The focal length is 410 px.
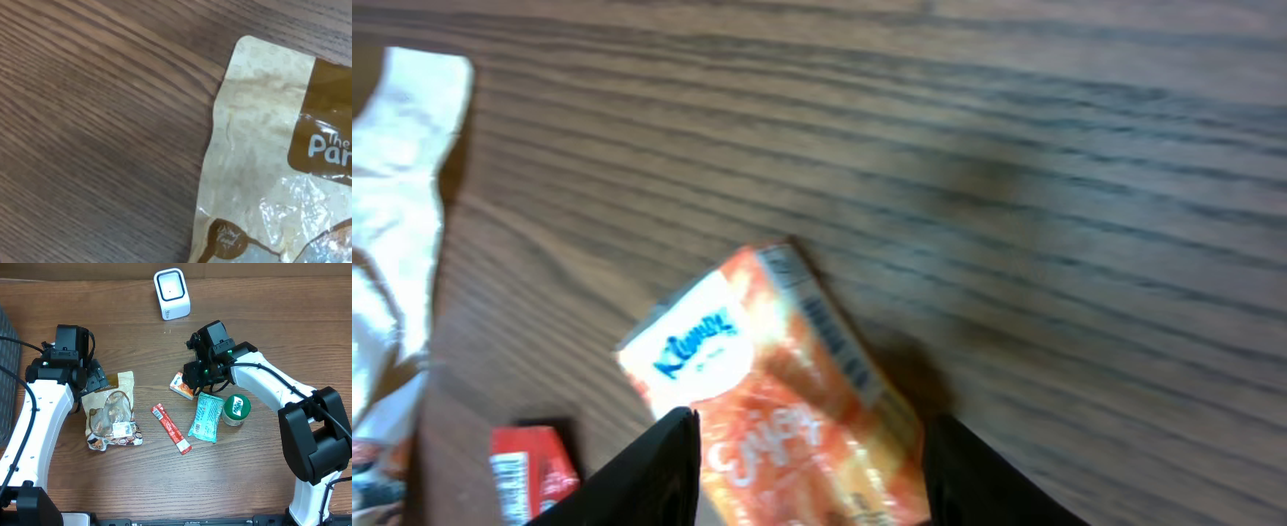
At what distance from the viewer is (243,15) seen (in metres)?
0.220

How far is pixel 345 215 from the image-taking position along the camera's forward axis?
191 mm

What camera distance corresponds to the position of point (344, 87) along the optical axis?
0.208 metres

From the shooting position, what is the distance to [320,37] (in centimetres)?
21.4

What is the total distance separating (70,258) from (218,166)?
10.5 centimetres

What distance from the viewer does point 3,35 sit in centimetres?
24.5

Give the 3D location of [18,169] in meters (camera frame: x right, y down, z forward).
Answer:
(-0.094, 0.022, 0.248)

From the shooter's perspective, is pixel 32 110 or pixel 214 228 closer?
pixel 214 228

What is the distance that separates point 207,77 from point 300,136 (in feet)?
0.202

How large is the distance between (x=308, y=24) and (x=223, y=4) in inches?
1.88

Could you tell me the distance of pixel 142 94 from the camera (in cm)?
23.2

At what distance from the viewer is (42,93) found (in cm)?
24.3

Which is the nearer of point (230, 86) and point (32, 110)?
point (230, 86)

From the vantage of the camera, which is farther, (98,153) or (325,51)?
(98,153)

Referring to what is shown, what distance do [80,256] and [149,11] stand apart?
0.148 meters

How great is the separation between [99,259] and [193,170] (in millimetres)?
77

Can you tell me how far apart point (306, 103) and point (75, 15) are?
5.52 inches

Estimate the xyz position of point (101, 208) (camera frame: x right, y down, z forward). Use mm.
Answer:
(-43, 45, 240)

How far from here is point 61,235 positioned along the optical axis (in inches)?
9.66

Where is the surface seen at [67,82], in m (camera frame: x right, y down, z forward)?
(-0.063, -0.029, 0.240)

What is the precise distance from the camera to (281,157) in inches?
7.86
